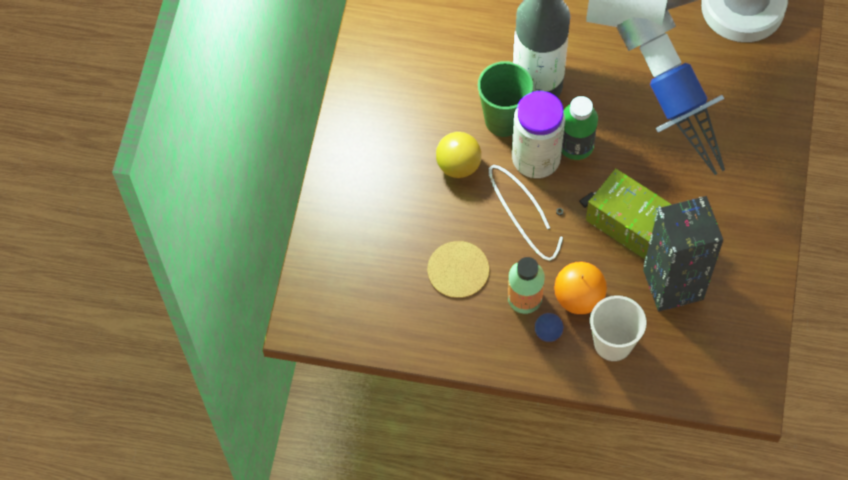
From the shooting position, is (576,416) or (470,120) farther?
(576,416)

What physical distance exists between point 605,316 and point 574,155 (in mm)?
269

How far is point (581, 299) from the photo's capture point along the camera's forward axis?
7.672 ft

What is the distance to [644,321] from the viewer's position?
7.536ft

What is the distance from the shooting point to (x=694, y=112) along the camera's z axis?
7.757 feet

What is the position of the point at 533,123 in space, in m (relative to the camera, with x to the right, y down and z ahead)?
(0.153, -0.162, 2.361)

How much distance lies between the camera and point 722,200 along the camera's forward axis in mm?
2463

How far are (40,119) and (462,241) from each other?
4.700ft

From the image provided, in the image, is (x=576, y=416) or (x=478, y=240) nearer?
(x=478, y=240)

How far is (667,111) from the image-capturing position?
92.79 inches

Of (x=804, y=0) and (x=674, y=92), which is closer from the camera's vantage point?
(x=674, y=92)

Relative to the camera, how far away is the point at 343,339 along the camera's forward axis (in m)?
2.380

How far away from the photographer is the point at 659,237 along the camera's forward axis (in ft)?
7.447

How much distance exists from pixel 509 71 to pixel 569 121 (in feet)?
0.395

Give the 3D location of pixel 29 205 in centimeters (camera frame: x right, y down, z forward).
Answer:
(-80.8, -7.1, 347.2)

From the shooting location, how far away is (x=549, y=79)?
2471mm

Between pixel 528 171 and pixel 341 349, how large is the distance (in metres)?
0.379
